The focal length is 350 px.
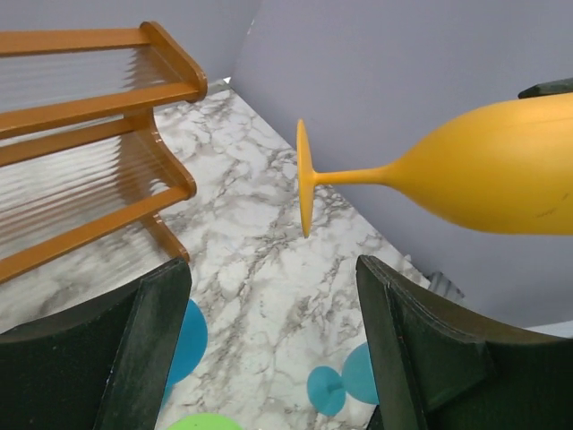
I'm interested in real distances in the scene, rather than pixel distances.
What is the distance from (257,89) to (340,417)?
0.772 meters

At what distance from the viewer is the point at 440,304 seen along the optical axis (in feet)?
0.303

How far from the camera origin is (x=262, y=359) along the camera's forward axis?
551 millimetres

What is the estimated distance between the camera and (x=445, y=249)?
0.838 m

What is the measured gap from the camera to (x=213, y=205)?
673 mm

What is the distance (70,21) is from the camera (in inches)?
19.72

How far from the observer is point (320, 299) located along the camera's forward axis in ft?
2.197

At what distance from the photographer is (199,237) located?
2.030 feet

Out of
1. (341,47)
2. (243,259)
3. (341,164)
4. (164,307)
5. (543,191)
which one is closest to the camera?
(164,307)

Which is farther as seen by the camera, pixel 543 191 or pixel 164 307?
pixel 543 191

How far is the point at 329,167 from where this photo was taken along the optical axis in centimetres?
91.0

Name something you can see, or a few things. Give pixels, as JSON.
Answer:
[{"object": "glass", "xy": [483, 170]}]

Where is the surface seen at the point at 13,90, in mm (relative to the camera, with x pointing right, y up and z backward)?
(-237, 111, -298)

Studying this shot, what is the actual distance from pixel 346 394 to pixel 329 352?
0.235ft

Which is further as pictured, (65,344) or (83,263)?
(83,263)

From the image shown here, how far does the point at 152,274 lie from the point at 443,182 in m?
0.159

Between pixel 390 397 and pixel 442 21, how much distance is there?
28.18 inches

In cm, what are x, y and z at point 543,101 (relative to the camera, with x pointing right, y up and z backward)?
(13.9, 6.5, -19.0)
